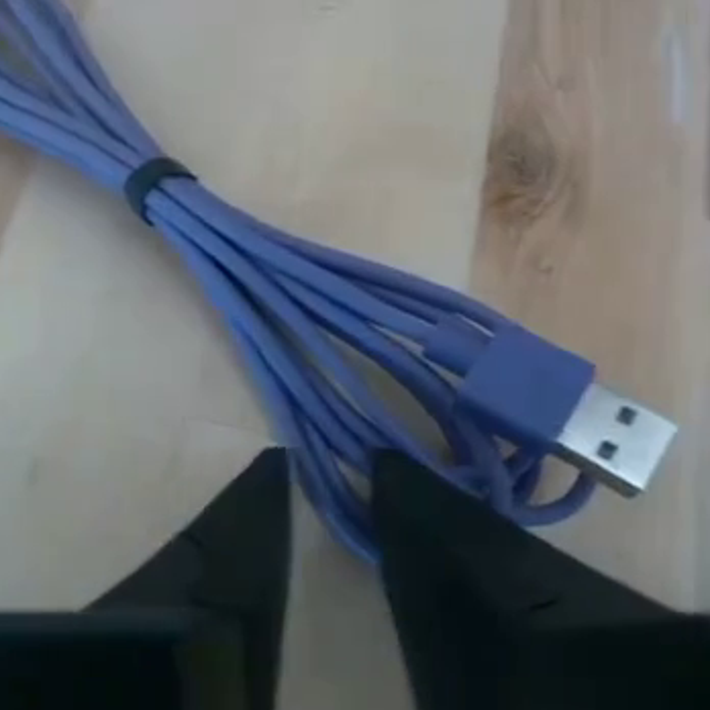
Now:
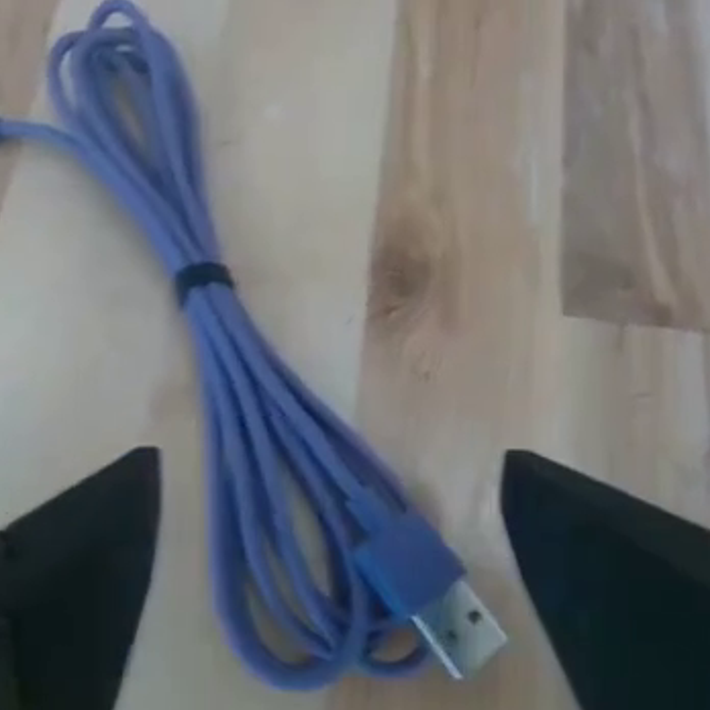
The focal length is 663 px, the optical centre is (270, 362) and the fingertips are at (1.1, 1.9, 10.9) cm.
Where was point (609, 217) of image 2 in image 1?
out of view
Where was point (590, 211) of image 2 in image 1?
out of view
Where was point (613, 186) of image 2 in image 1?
out of view
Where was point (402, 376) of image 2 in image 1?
[520, 270]
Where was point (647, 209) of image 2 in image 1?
out of view
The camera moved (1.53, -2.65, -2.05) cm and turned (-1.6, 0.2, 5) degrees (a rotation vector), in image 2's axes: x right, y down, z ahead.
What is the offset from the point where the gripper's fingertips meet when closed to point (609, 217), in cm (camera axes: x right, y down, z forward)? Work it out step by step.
Match in image 1: out of view, so can't triangulate
Estimated depth ~ 14.5 cm
Right of the camera = (x - centre x) * depth / focal length = (609 - 270) * 14.5 / 663 = 7.4 cm
Down from the camera = (y - centre y) * depth / focal length = (217 - 362) * 14.5 / 663 = -3.2 cm
Offset = (right, down, depth) - fingertips = (7.4, -3.2, 14.5) - (1.1, 1.9, 10.9) = (6.3, -5.1, 3.6) cm
Between the fingers? no
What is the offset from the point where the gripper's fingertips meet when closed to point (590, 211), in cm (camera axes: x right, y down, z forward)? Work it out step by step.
Match in image 1: out of view, so can't triangulate
Estimated depth ~ 14.6 cm
Right of the camera = (x - centre x) * depth / focal length = (590 - 270) * 14.6 / 663 = 7.0 cm
Down from the camera = (y - centre y) * depth / focal length = (211 - 362) * 14.6 / 663 = -3.3 cm
Offset = (right, down, depth) - fingertips = (7.0, -3.3, 14.6) - (1.1, 1.9, 10.9) = (5.9, -5.2, 3.7) cm
Between the fingers? no
